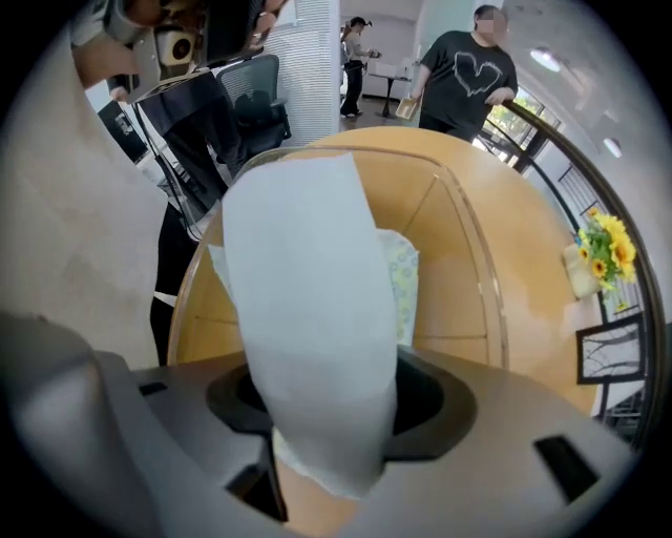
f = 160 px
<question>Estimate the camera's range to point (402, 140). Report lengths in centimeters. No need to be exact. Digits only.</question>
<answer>26</answer>
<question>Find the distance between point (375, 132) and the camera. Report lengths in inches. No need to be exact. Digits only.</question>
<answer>11</answer>
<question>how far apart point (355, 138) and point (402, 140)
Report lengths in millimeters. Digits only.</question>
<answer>102</answer>
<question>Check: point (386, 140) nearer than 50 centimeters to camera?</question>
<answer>Yes.</answer>
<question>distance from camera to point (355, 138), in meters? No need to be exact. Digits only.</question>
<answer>0.26</answer>
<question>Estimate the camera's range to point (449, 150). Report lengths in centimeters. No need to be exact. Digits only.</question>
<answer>26</answer>
